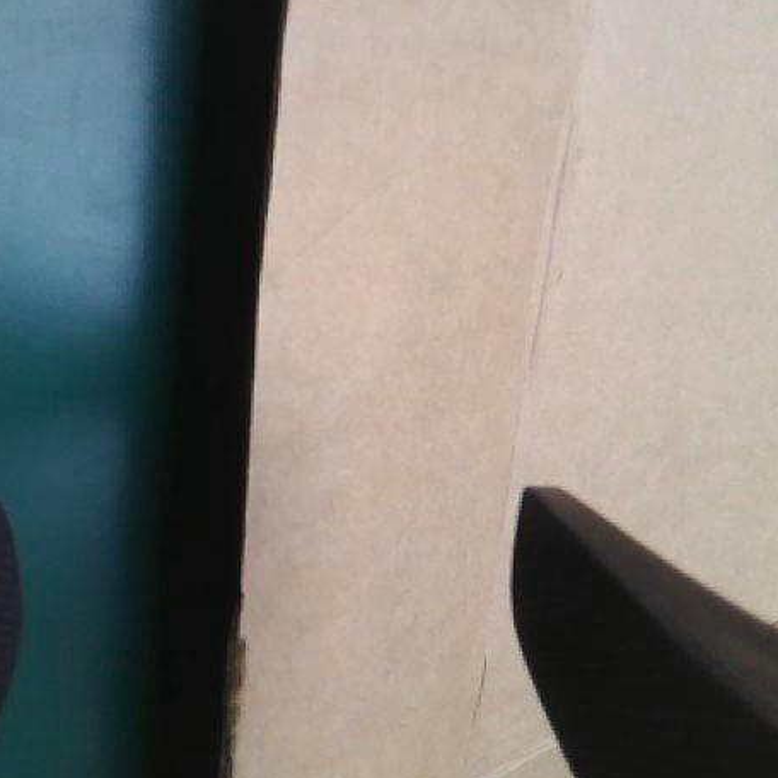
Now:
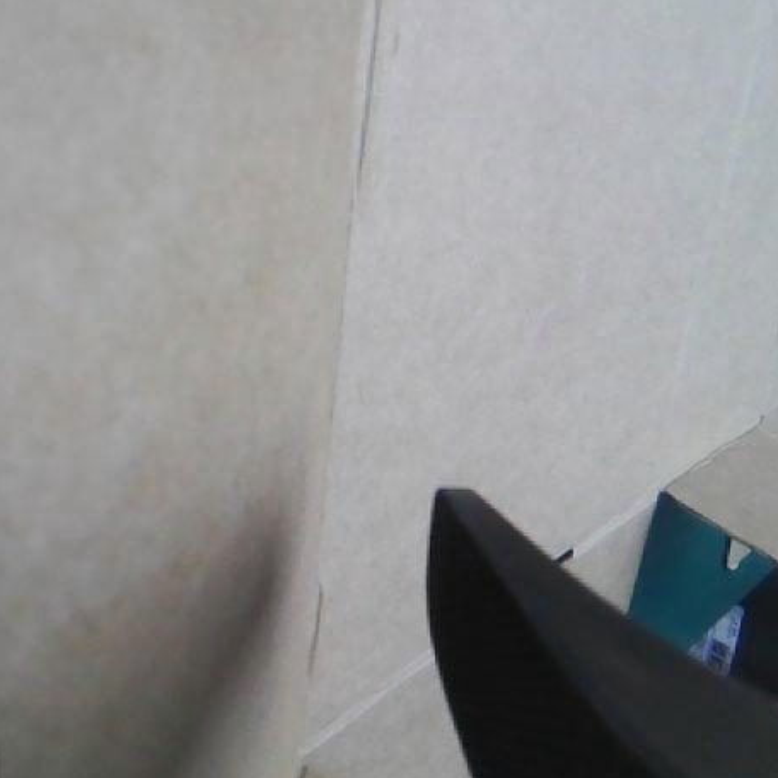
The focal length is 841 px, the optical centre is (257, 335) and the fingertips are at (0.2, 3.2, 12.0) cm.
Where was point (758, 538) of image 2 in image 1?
out of view
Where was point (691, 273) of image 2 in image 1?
out of view
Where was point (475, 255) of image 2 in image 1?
[610, 415]
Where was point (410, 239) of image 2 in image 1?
[563, 403]
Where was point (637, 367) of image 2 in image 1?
[745, 513]
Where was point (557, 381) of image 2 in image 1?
[673, 518]
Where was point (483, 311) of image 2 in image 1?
[615, 457]
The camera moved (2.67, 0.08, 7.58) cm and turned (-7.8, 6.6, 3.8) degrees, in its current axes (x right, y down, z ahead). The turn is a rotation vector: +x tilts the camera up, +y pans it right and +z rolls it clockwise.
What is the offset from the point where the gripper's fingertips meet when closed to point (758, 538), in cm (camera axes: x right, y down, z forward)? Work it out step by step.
Same point in image 1: out of view, so can't triangulate
Depth ~ 29.9 cm
Right of the camera ~ 17.6 cm
Down from the camera ~ 7.1 cm
From the fingertips = (right, down, depth) - fingertips = (17.6, 7.1, 29.9) - (0.2, 3.2, 12.0) = (17.4, 3.9, 17.9) cm
Would closing now pinch that exact spot? no
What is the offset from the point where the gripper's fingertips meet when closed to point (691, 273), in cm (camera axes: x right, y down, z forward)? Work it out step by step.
Same point in image 1: out of view, so can't triangulate
Depth ~ 27.6 cm
Right of the camera = (x - centre x) * depth / focal length = (691 - 257) * 27.6 / 841 = 14.2 cm
Down from the camera = (y - centre y) * depth / focal length = (273 - 335) * 27.6 / 841 = -2.0 cm
From the fingertips = (right, down, depth) - fingertips = (14.2, -2.0, 27.6) - (0.2, 3.2, 12.0) = (14.0, -5.2, 15.6) cm
Would closing now pinch that exact spot? no
